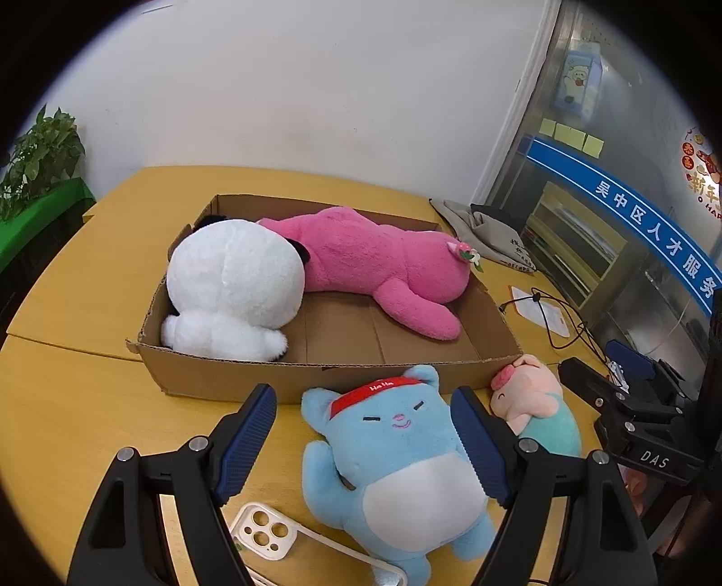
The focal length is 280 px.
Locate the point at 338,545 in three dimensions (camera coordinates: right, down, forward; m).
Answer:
(-0.020, 0.197, 0.171)

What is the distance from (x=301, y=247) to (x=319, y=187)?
547 millimetres

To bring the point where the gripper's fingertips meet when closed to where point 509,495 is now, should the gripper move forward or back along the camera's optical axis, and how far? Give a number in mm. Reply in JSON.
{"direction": "back", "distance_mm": 73}

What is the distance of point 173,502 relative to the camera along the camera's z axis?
16.6 centimetres

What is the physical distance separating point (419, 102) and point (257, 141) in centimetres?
56.6

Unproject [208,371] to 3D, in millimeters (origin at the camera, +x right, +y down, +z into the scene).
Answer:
(-137, 54, 216)

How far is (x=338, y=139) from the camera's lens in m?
0.81

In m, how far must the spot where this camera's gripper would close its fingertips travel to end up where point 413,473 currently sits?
0.10

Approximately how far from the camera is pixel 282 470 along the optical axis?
0.771 feet

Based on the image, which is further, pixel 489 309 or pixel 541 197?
pixel 541 197

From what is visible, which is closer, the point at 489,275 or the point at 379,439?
the point at 379,439

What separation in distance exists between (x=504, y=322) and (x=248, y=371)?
0.34 metres

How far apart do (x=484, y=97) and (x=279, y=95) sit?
73.2 centimetres

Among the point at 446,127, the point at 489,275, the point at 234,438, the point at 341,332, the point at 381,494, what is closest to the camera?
the point at 234,438

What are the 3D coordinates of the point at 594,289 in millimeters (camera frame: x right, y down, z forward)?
(743, -66, 656)

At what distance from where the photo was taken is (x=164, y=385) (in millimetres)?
230

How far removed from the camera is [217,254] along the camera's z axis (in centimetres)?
24.0

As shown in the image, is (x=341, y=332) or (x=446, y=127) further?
(x=446, y=127)

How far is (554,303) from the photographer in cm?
66.9

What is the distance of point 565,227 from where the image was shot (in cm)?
75.7

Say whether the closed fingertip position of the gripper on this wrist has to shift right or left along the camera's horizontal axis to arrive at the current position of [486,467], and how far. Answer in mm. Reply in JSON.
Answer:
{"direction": "right", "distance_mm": 42}

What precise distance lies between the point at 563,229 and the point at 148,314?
3.672 ft

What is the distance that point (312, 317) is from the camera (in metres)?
0.38

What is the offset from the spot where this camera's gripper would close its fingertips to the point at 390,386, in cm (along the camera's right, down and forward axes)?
(2.4, 3.1, 10.2)

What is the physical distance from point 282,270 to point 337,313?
0.454 ft

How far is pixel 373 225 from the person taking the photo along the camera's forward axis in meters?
0.40

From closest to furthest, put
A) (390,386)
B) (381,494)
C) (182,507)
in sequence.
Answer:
(182,507) < (381,494) < (390,386)
